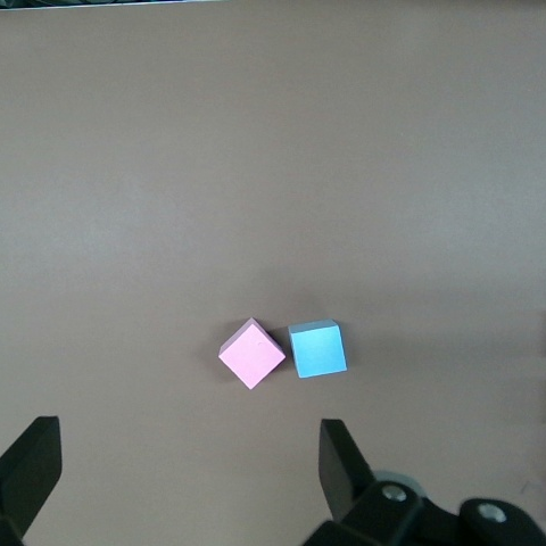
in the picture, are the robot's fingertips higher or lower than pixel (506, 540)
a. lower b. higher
b. higher

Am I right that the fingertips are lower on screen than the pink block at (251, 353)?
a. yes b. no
a. yes

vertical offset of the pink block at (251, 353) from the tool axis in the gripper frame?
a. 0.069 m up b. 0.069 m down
b. 0.069 m down

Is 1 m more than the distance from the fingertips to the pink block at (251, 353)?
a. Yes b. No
a. Yes

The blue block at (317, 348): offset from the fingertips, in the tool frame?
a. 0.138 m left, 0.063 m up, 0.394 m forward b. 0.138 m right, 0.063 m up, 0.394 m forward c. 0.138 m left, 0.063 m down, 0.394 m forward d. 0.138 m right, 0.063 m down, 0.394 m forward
d. 0.138 m right, 0.063 m down, 0.394 m forward

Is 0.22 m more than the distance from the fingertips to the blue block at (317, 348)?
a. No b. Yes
a. No

